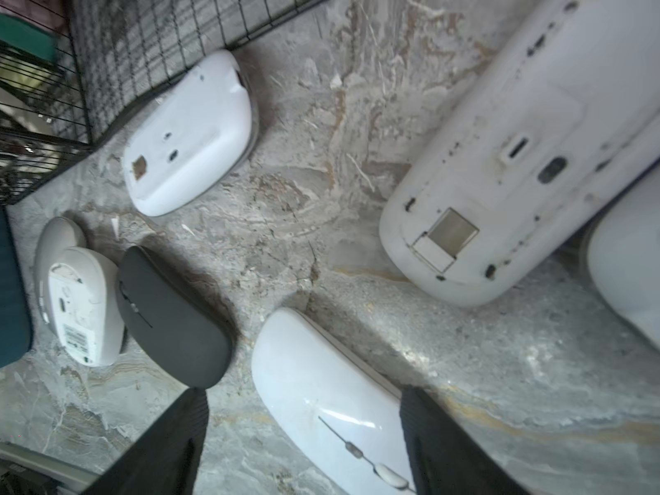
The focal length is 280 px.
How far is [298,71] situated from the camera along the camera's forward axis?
15.0 centimetres

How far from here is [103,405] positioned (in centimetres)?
25.7

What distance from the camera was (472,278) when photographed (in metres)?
0.107

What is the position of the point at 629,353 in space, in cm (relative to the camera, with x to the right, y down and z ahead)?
(11.2, 3.7, 11.4)

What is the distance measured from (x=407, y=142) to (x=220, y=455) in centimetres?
23.6

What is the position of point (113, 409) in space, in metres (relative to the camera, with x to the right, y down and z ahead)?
(-0.209, 0.146, 0.252)

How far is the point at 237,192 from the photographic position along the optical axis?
173mm

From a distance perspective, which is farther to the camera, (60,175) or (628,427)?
(60,175)

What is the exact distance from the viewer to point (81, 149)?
0.215 m

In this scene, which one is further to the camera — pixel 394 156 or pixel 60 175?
pixel 60 175

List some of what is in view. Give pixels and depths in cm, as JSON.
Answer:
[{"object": "dirty mouse", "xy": [505, 171], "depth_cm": 10.1}]

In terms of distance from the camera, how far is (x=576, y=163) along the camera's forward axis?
9.4 cm

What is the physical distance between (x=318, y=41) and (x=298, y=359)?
158mm

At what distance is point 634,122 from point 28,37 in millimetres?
236

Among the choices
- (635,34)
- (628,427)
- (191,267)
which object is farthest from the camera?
(191,267)

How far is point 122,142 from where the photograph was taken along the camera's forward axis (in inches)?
8.28

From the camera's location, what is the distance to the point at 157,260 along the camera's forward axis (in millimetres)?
192

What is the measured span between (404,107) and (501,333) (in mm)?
105
